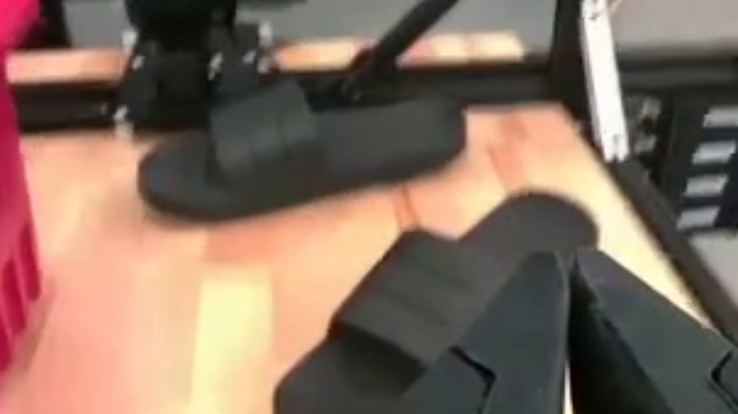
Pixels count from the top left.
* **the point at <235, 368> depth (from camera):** 501 mm
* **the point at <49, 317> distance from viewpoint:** 540 mm
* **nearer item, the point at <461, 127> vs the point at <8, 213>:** the point at <8, 213>
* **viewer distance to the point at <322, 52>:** 873 mm
